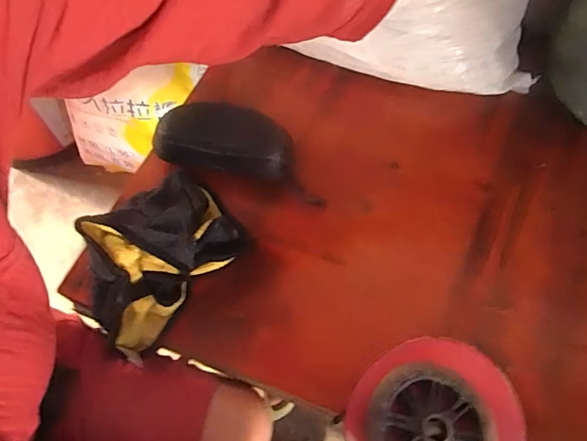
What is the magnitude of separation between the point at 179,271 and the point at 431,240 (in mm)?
271

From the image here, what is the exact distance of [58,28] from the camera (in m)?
0.22

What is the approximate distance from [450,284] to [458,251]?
40mm

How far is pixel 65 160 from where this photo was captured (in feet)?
3.52

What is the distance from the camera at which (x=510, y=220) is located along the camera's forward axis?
1.616 feet

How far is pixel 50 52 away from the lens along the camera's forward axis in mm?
231

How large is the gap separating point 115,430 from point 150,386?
4.6 centimetres

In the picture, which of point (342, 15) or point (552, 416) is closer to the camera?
point (342, 15)

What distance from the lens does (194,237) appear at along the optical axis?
1.452 ft

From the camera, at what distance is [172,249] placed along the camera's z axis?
1.358 ft

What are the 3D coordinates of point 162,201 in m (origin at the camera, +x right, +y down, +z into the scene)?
(-0.135, -0.019, 0.450)

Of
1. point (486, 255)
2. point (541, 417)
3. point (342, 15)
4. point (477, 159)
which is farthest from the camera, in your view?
point (477, 159)

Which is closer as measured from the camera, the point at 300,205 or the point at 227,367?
the point at 227,367

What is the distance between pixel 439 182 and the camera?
51.6 centimetres

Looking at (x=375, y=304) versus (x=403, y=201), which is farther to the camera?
(x=403, y=201)

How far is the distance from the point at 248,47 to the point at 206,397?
0.31m

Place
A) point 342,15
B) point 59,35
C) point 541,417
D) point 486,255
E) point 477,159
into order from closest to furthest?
1. point 59,35
2. point 342,15
3. point 541,417
4. point 486,255
5. point 477,159

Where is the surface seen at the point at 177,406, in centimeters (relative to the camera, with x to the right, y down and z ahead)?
(-10.8, 17.3, 40.6)

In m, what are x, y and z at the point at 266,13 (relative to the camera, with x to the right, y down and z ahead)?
(-0.018, -0.139, 0.294)

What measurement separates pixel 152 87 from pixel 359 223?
1.686 feet

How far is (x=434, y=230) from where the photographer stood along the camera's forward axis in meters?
0.49

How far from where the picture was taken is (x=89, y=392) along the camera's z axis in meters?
0.41

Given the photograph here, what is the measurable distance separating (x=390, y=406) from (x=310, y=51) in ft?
1.40
